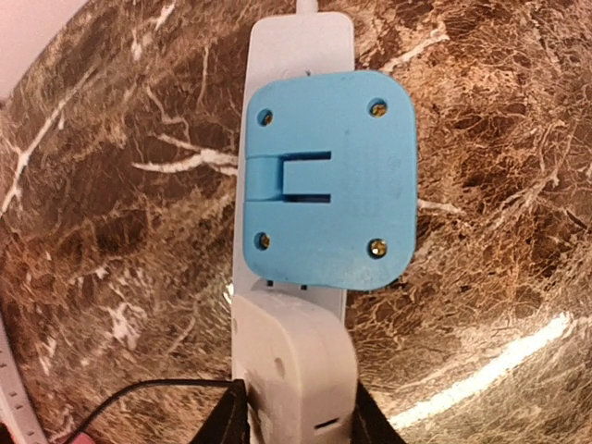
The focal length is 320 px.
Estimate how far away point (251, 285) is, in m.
0.12
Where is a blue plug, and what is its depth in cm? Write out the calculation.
Location: (331, 143)
Edge pixels: (328, 286), (333, 74)
Apparent span = sqrt((333 - 328)^2 + (286 - 74)^2) = 212 px
Real span: about 6.3 cm
Distance = focal length * real span / apparent span = 320 * 6.3 / 212 = 9.5 cm
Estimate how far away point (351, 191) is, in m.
0.09
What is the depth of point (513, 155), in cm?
12.0
